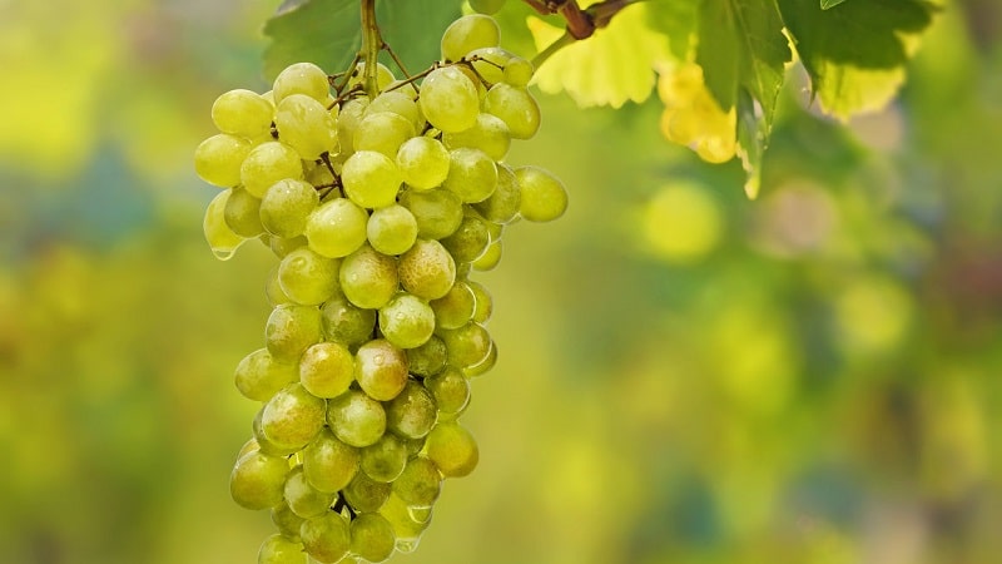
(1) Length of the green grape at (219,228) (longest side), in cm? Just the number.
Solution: 1.9
